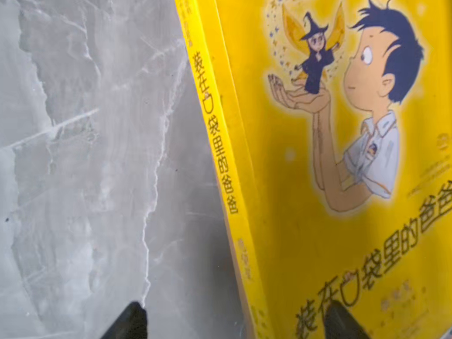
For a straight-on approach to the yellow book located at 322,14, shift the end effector 3.9 centimeters to the right and 7.9 centimeters up.
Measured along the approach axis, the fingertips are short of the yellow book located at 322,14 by 7.1 centimeters.
